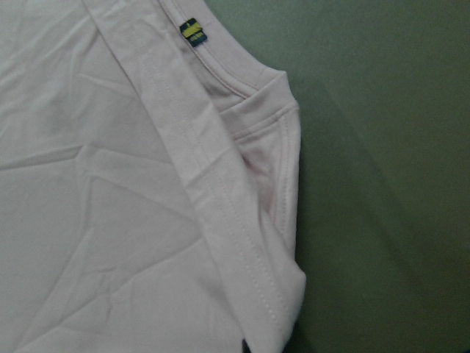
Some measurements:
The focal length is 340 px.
width of the neck label @ <192, 31> (centimeters): 1.3
